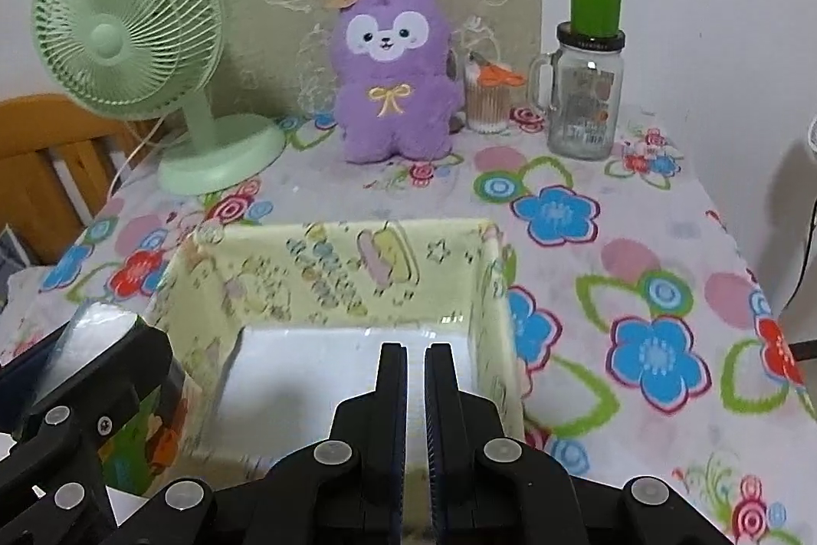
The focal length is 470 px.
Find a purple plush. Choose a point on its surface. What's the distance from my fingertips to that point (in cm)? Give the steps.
Where the fingertips would meet: at (415, 370), depth ≈ 12.9 cm
Purple plush: at (396, 100), depth ≈ 47.6 cm
Forward = object depth - fingertip depth = 47.6 - 12.9 = 34.7 cm
Right of the fingertips ≈ -1.7 cm
Down from the fingertips ≈ -18.2 cm
Straight-line distance = √(forward² + right² + down²) = √(34.7² + (-1.7)² + (-18.2)²) = 39.2 cm
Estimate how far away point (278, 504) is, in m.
0.064
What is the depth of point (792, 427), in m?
0.228
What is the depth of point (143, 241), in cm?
44.6
